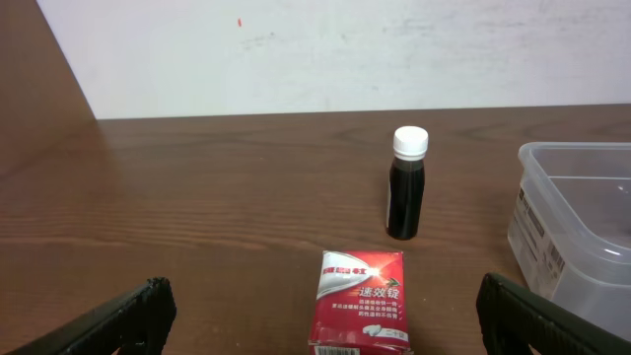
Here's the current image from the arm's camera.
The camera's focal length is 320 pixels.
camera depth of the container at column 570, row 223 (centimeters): 20
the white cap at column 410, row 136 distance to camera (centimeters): 28
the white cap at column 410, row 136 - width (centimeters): 3
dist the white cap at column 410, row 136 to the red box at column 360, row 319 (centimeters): 16
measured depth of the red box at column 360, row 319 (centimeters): 22
